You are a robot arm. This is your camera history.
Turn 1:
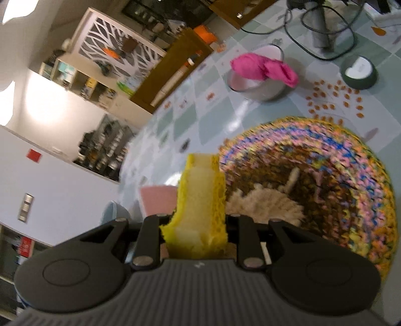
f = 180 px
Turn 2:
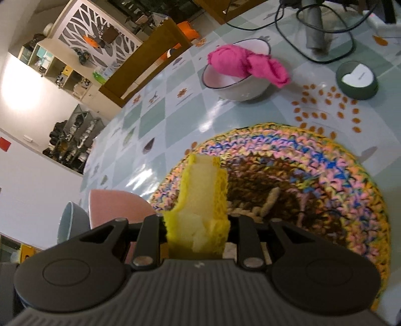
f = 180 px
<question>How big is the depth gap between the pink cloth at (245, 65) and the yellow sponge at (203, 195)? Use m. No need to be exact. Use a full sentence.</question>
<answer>Along the optical axis, the pink cloth at (245, 65) is offset behind the yellow sponge at (203, 195) by 0.1 m.</answer>
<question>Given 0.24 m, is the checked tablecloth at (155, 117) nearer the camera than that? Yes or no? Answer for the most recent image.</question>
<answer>No</answer>
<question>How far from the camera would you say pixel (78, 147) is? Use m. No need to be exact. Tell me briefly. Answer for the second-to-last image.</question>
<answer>The range from the camera to pixel (78, 147) is 3.0 m.</answer>
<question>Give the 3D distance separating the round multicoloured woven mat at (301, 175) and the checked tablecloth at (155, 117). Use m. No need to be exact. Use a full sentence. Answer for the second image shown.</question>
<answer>Measured point to point, the round multicoloured woven mat at (301, 175) and the checked tablecloth at (155, 117) are 0.4 m apart.</answer>
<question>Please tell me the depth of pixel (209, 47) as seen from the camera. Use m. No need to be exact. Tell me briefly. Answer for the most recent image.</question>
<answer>Along the camera's viewing axis, pixel (209, 47) is 0.4 m out.</answer>
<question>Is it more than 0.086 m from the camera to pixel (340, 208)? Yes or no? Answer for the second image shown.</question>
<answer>Yes</answer>
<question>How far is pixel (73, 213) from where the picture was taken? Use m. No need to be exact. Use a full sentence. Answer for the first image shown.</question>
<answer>From where the picture was taken, pixel (73, 213) is about 1.4 m away.</answer>
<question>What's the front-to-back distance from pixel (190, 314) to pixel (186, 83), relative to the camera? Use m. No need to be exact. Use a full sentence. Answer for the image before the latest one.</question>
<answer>Seen from the camera, pixel (186, 83) lies further off than pixel (190, 314) by about 0.6 m.</answer>
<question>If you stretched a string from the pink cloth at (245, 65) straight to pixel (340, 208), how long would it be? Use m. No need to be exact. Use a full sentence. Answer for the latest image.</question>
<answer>A straight line from the pink cloth at (245, 65) to pixel (340, 208) would be 0.2 m long.</answer>
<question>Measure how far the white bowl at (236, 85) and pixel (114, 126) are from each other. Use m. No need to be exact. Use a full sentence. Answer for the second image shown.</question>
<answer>Measured in 3D, the distance from the white bowl at (236, 85) to pixel (114, 126) is 0.6 m.</answer>
